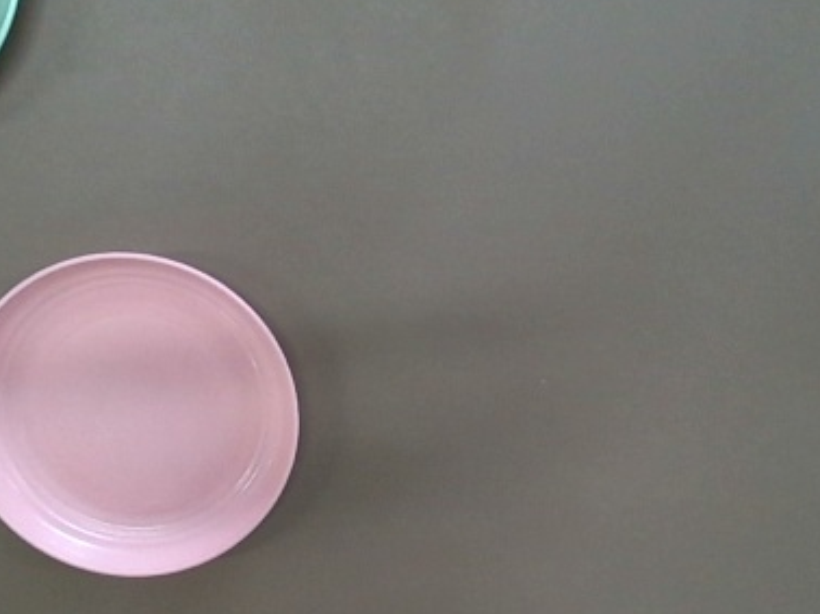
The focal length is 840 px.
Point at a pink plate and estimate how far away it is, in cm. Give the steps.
Location: (126, 402)
Endpoints: (127, 254), (127, 573)
Span in the image = 573 - 254 = 319 px
Physical span ≈ 19.6 cm
Distance from the camera = focal length × physical span / span in the image = 840 × 19.6 / 319 = 51.6 cm
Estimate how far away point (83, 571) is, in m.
0.542
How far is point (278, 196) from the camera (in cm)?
48.7
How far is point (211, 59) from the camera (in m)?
0.466
